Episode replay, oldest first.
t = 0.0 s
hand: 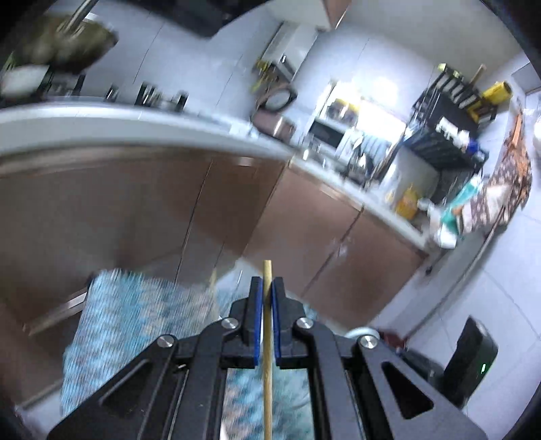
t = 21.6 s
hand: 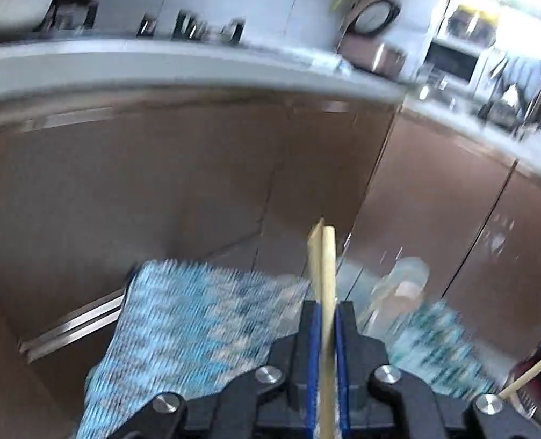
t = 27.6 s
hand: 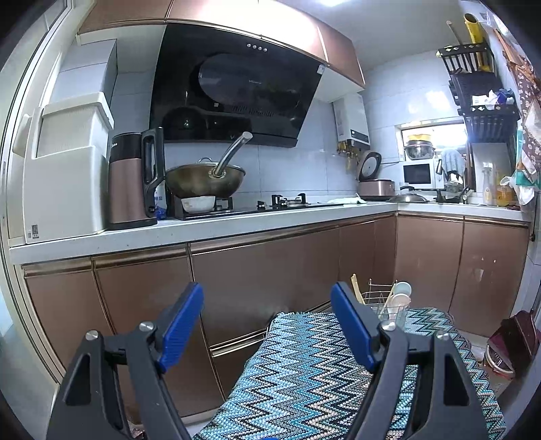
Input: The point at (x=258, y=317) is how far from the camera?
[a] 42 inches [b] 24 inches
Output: [b]
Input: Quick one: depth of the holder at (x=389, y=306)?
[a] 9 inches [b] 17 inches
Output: [b]
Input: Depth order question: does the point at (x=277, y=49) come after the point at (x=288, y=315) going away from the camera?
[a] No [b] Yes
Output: [b]
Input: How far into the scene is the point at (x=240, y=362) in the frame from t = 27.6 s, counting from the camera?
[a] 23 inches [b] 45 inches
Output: [a]
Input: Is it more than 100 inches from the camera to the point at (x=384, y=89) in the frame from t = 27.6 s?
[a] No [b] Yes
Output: [a]
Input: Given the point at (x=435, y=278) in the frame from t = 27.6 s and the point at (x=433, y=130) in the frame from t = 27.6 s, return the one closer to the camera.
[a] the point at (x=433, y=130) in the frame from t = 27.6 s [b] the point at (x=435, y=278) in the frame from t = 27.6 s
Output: [b]
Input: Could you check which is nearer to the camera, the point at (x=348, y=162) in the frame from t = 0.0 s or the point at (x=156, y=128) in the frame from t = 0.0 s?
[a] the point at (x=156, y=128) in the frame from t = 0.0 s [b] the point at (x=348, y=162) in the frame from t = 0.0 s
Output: [a]
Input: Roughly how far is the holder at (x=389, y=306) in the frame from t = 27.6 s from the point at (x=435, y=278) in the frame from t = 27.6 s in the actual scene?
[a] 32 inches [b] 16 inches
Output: [a]
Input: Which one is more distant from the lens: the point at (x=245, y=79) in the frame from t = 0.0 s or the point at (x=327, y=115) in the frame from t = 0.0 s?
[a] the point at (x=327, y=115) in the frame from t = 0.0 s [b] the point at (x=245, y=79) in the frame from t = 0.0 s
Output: [a]
